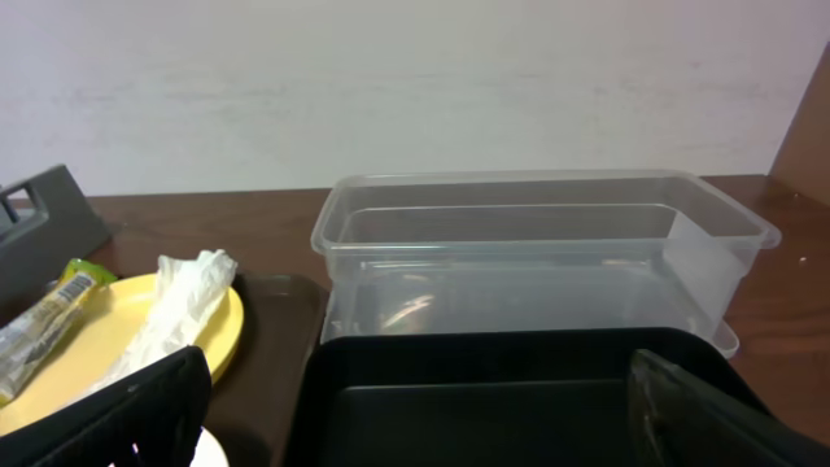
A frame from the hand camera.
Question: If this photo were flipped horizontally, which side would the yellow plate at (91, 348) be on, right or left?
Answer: Right.

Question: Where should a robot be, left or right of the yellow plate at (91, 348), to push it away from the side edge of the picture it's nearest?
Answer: Left.

